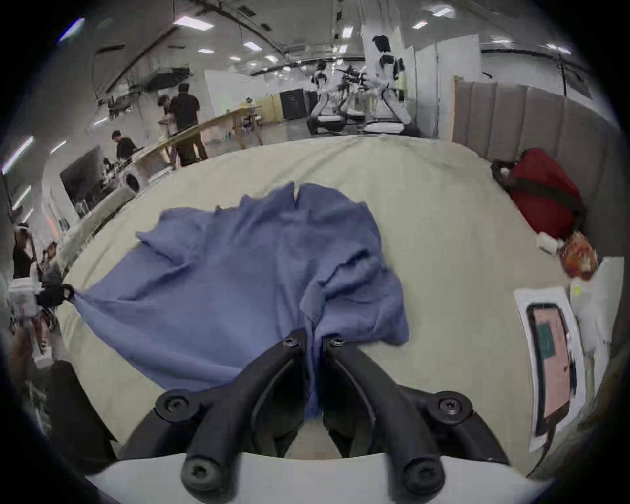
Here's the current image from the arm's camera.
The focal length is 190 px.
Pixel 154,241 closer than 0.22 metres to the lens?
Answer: no
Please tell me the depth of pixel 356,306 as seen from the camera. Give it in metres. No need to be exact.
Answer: The estimated depth of pixel 356,306 from the camera is 0.15 metres.
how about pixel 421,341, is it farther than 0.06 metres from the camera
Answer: yes
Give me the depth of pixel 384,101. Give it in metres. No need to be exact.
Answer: Looking through the camera, pixel 384,101 is about 1.69 metres away.
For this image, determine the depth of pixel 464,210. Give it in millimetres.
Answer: In this image, the depth of pixel 464,210 is roughly 264 millimetres.
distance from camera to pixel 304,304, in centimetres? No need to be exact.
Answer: From where the picture was taken, pixel 304,304 is about 15 centimetres away.
